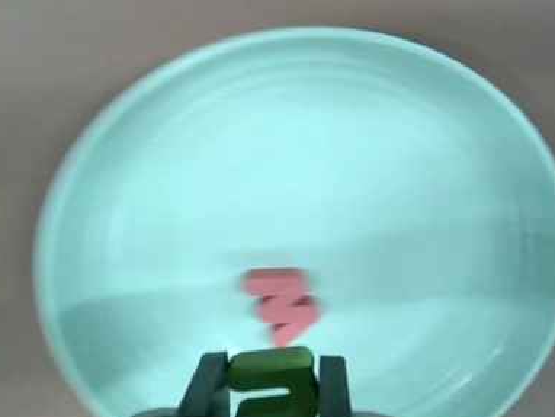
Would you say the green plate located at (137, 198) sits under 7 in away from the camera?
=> No.
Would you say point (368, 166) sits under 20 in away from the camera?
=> Yes.
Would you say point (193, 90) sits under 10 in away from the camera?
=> Yes.
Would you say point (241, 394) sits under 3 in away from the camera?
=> No.
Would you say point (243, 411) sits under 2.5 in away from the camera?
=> No.
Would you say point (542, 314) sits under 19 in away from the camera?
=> Yes.
